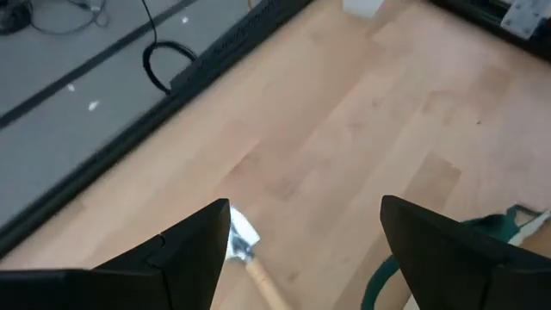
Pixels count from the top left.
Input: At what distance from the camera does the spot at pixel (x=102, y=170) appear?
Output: About 32.9 cm
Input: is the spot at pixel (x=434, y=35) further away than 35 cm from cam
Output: Yep
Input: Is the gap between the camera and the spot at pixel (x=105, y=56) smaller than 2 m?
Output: Yep
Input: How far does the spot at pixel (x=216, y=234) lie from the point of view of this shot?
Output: About 8.9 cm
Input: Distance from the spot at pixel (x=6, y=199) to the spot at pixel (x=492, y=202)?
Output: About 163.9 cm
